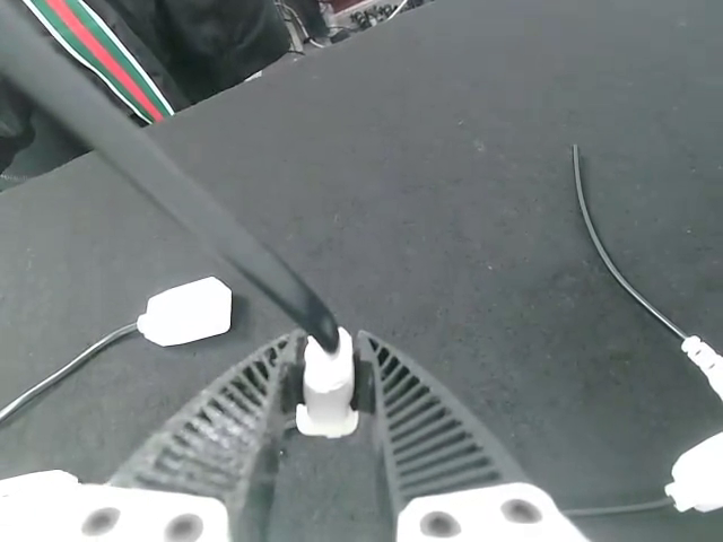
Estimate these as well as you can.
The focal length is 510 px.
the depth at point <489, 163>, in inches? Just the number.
12.0
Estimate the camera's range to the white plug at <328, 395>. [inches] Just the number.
4.6
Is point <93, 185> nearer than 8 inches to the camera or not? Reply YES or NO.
NO.
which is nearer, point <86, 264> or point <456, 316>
point <456, 316>
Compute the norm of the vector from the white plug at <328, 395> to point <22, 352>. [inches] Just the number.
11.9
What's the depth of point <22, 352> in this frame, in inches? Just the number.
12.9
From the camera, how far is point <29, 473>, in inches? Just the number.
11.2
